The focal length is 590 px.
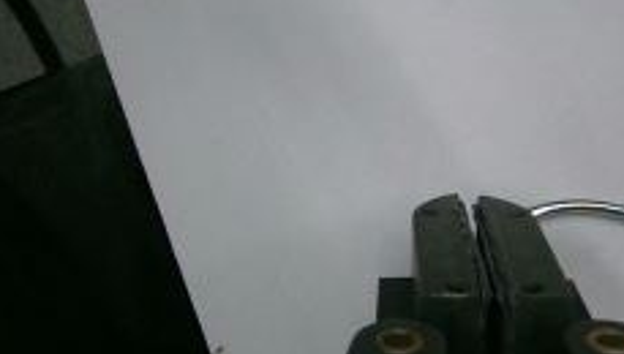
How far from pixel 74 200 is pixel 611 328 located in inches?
8.71

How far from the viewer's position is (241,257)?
0.394 feet

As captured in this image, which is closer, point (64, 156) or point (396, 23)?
point (396, 23)

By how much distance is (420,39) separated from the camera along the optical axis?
0.134 metres

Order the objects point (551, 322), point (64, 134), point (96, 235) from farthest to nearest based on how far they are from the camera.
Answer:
point (64, 134)
point (96, 235)
point (551, 322)

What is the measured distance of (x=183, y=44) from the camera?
145 millimetres

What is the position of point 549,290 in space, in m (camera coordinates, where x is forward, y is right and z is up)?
(0.066, 0.028, -0.013)

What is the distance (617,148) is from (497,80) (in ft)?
0.096

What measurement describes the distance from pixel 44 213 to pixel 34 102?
0.060m

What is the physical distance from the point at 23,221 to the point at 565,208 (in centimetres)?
20.1

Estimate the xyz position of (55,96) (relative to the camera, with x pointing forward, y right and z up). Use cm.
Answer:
(27.7, -10.7, 3.4)

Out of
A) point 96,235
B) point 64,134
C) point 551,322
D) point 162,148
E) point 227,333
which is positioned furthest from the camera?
point 64,134

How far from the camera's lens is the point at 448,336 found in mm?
70

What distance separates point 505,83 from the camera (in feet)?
0.409

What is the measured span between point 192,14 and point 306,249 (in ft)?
0.218

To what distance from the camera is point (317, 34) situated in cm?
14.0

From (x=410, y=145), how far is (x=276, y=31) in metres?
0.043

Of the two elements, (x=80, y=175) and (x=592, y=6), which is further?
(x=80, y=175)

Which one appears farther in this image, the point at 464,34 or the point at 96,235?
the point at 96,235

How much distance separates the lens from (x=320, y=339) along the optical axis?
0.361 ft

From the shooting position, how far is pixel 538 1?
13.2cm

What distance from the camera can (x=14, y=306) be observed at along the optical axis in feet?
0.639

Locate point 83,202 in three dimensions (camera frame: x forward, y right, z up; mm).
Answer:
(245, -86, -10)
